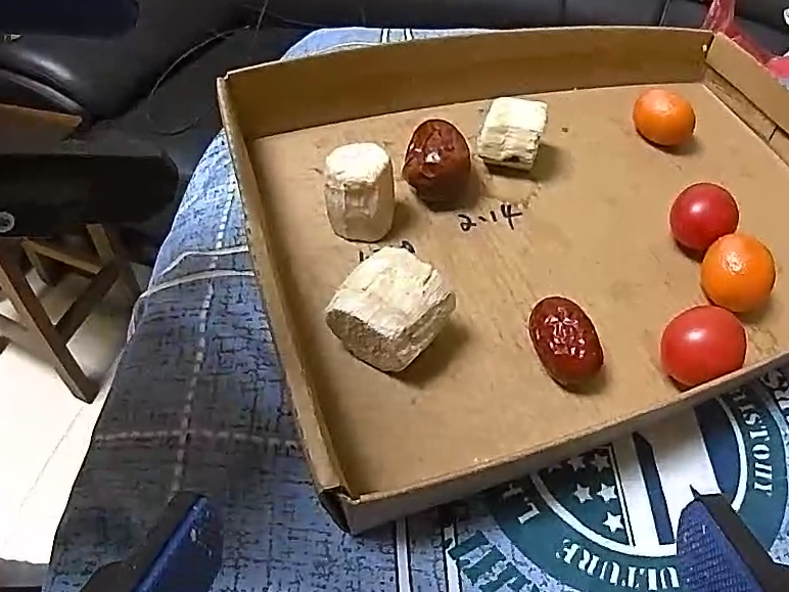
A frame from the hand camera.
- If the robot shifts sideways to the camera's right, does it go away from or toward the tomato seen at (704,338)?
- toward
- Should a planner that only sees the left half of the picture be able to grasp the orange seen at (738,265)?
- no
